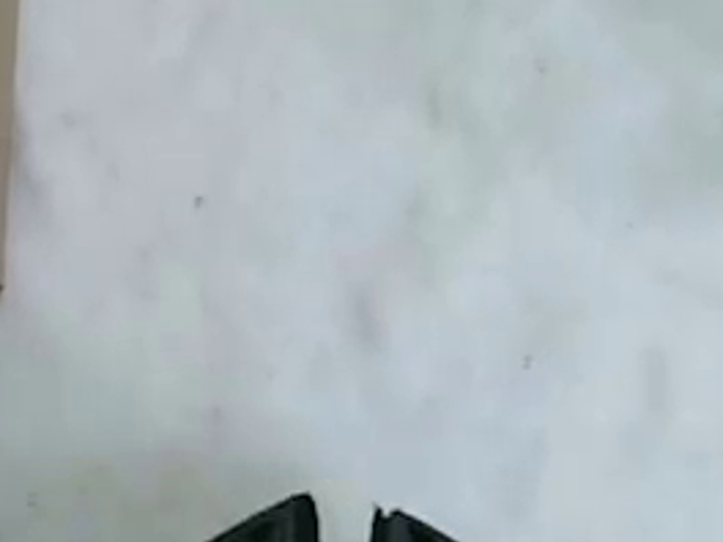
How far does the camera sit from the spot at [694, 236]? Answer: about 17.6 centimetres
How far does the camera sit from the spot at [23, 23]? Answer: about 18.0 centimetres
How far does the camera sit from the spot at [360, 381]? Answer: about 16.7 centimetres
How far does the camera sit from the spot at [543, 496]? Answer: about 16.5 centimetres
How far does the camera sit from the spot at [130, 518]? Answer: about 16.2 centimetres
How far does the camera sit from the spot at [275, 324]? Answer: about 16.9 centimetres
